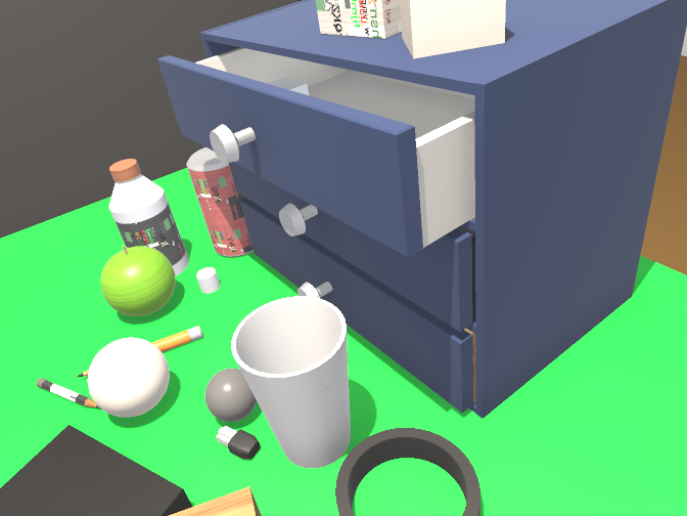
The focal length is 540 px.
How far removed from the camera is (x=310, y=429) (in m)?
0.365

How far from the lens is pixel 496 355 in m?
0.389

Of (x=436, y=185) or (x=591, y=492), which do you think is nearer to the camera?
(x=436, y=185)

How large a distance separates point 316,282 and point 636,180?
0.912 feet

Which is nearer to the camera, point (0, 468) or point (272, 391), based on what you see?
point (272, 391)

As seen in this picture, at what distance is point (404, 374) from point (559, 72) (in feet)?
0.862

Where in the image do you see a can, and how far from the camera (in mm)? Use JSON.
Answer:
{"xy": [219, 204], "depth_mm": 603}

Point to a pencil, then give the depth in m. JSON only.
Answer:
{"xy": [65, 393], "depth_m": 0.484}

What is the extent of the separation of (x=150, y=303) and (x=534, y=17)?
425 millimetres

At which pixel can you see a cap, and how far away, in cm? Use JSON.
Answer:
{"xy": [208, 280], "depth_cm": 58.6}

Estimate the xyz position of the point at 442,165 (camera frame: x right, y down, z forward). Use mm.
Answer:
(52, -49, 293)

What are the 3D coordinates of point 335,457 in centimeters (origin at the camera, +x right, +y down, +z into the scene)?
(-0.6, 14.6, 39.8)

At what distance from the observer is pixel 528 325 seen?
0.401 meters

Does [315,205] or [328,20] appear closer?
[315,205]

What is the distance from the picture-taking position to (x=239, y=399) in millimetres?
420

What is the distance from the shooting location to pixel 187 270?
63.9cm

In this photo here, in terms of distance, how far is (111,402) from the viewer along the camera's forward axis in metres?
0.425

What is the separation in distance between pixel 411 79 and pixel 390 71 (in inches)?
0.71

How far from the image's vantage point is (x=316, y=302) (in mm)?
383

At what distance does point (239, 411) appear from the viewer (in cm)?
42.2

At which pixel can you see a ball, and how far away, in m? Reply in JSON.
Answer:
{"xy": [128, 377], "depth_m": 0.424}
